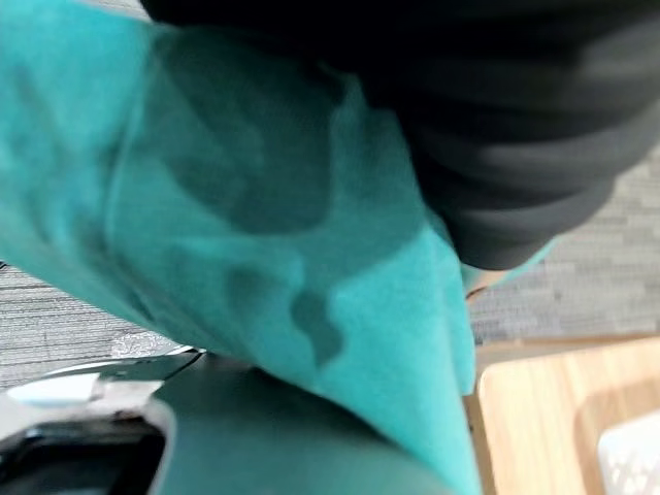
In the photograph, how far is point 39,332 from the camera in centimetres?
59.8

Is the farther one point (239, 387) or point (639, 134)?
point (239, 387)

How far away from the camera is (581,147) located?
0.063 m

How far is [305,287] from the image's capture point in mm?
65

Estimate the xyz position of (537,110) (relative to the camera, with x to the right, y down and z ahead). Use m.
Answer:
(0.036, -0.027, 0.057)

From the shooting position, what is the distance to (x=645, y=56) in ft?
0.165

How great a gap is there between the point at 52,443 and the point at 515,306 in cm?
101.9

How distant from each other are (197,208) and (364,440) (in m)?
0.064

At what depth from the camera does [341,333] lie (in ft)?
0.210

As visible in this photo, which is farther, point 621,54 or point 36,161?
point 36,161

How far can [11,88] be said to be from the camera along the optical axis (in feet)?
0.238

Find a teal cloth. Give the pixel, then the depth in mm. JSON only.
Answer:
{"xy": [207, 218], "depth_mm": 67}

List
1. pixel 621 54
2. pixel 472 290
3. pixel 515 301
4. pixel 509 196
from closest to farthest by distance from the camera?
pixel 621 54, pixel 509 196, pixel 472 290, pixel 515 301

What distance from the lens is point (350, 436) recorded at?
0.072 meters

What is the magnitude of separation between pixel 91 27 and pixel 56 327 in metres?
0.755

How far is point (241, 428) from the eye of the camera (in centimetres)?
7.3

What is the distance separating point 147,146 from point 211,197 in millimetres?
19

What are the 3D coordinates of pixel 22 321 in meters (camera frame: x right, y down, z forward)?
(-0.605, 0.123, 0.592)
